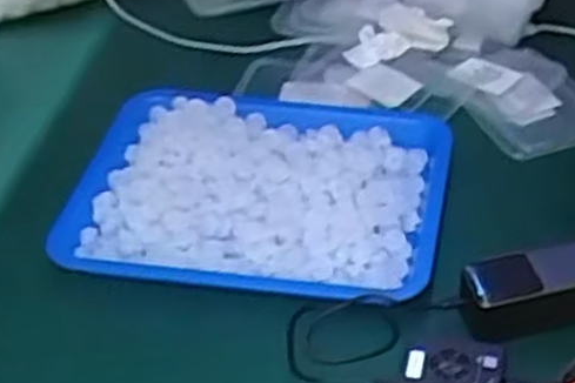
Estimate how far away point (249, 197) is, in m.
0.833
